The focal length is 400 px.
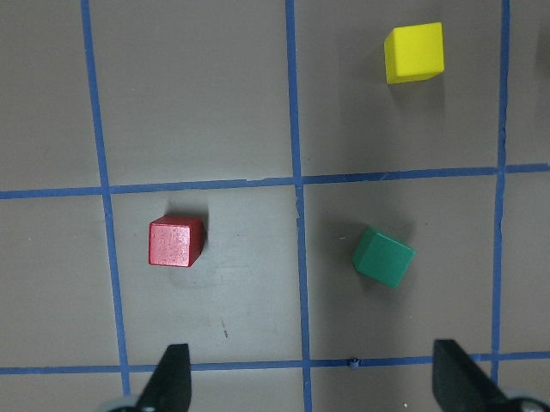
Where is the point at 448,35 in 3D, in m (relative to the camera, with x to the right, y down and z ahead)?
(0.185, -0.189, 0.448)

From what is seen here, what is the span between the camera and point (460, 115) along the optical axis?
1.526ft

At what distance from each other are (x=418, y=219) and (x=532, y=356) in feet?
0.803

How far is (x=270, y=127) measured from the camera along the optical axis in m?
0.476

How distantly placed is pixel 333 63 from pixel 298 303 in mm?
297

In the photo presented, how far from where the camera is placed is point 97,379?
0.549m

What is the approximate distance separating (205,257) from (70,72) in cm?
27.3

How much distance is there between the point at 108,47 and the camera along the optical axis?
1.517 ft

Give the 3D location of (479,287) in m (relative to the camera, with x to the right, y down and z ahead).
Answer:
(0.250, 0.104, 0.507)

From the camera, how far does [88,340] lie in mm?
539

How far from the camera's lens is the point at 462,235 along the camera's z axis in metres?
0.495

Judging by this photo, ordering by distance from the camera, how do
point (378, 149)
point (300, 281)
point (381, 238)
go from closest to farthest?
point (381, 238)
point (378, 149)
point (300, 281)

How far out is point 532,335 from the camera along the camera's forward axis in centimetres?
51.9

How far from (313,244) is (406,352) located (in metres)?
0.193

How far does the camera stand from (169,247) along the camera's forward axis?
0.461 meters

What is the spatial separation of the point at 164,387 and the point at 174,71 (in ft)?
1.378

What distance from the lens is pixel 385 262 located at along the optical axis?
0.451 metres

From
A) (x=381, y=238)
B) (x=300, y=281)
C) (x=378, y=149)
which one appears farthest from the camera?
(x=300, y=281)

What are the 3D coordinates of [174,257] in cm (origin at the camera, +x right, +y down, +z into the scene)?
(-12.3, 6.1, 46.3)

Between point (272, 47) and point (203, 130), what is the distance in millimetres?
125

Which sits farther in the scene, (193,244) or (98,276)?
(98,276)

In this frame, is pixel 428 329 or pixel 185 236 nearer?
pixel 185 236
